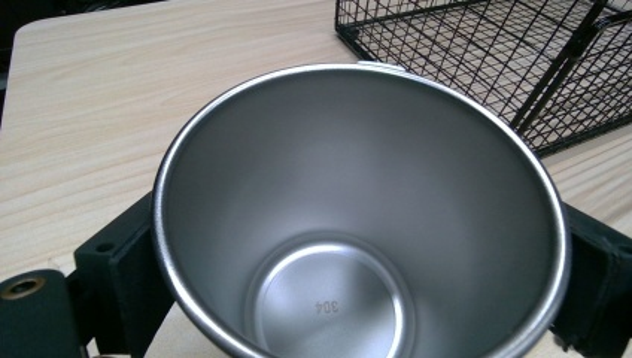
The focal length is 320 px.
depth to the cup at 358,217	4 in
the spot at 127,161–the cup at 358,217 distance	7 in
measured depth of the spot at 121,188	7 in
camera range to the spot at 190,85	10 in
the spot at 383,263 range from camera	4 in
depth excess of the spot at 207,41 over the spot at 127,251	10 in
